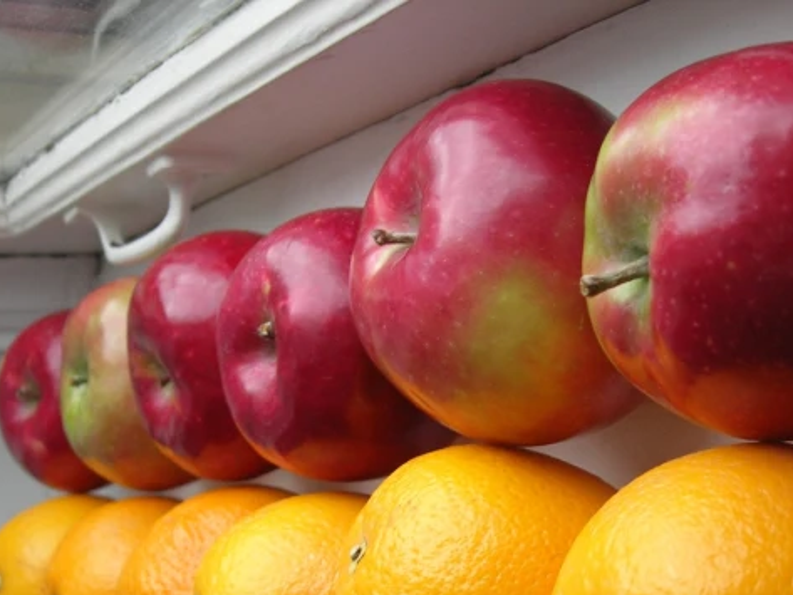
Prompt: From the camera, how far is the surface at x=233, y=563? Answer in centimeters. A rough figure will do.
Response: 40 centimeters

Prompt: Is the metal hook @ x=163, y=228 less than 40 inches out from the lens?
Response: Yep

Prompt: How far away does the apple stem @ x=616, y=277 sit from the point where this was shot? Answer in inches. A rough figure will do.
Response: 13 inches

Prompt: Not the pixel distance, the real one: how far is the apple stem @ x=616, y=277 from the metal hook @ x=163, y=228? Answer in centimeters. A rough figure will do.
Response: 23 centimeters

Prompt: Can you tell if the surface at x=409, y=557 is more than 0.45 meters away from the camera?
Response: Nope

